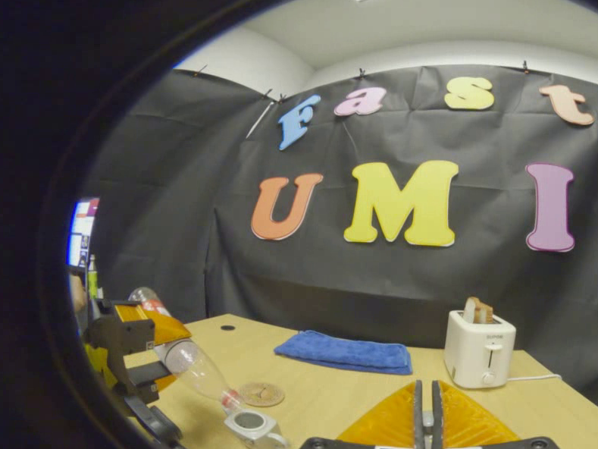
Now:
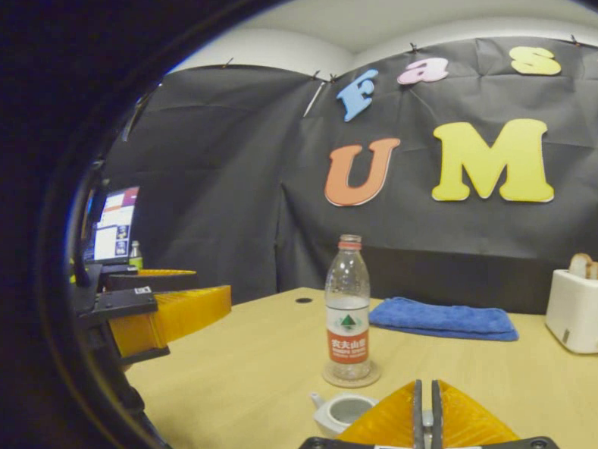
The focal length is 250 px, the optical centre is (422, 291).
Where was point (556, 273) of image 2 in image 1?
[451, 314]
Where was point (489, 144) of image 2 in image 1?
[401, 187]
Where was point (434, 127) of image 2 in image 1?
[354, 166]
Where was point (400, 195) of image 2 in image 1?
[316, 233]
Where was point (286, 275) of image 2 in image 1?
[214, 301]
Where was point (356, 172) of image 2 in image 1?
[280, 206]
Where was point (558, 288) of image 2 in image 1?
[451, 328]
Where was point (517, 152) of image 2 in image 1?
[425, 195]
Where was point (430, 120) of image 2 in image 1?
[352, 158]
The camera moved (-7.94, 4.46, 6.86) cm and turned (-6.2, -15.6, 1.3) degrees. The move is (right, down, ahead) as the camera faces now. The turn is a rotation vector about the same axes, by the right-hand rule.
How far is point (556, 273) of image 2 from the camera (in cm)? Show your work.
Match in image 1: (451, 314)
Lens distortion: too large to triangulate
Depth ≈ 56.6 cm
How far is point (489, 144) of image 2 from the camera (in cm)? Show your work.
Match in image 1: (401, 187)
Lens distortion: too large to triangulate
Depth ≈ 60.4 cm
